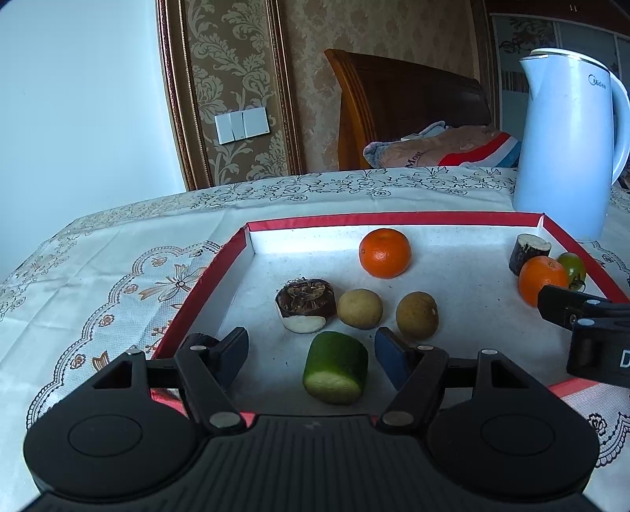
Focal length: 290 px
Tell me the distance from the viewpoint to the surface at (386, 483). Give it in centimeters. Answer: 4.1 cm.
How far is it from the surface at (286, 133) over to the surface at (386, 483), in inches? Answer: 40.2 in.
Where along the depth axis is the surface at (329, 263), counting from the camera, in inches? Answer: 10.6 in.
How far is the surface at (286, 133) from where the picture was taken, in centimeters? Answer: 93.9 cm.
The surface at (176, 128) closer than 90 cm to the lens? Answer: Yes.
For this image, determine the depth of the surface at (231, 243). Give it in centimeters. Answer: 25.5 cm.
